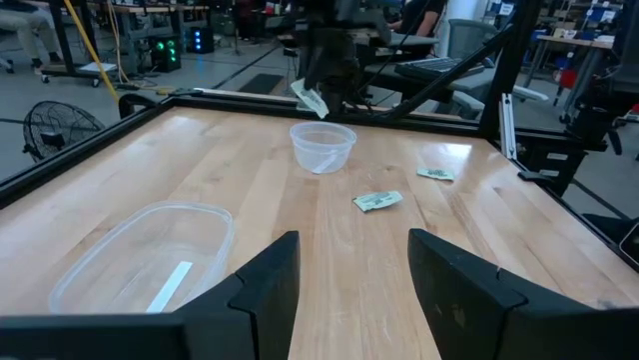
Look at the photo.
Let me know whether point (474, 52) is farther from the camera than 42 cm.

yes

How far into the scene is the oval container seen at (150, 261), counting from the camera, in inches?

12.4 in from the camera.

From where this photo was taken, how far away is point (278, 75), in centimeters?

I'd estimate 378.0 cm.

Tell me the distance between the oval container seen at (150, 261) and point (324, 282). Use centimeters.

~17.2 cm

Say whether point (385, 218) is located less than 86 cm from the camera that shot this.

yes

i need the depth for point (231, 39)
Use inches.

It's 186.0 in away.

